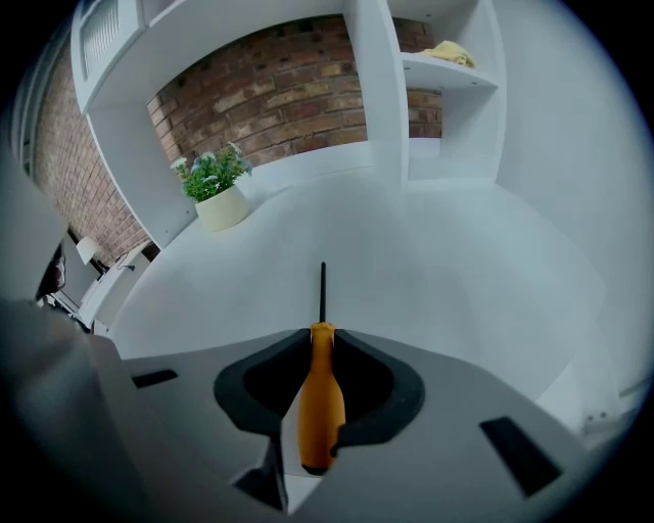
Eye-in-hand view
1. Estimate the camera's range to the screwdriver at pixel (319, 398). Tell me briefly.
Somewhere near 0.085 m.
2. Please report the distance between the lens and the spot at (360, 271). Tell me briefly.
0.161 m or so.
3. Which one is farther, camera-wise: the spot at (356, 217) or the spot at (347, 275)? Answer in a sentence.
The more distant is the spot at (356, 217).
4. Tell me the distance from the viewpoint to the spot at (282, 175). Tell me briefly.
0.448 m from the camera.
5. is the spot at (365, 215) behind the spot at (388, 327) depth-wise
yes
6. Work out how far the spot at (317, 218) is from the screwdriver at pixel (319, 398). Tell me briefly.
~0.241 m
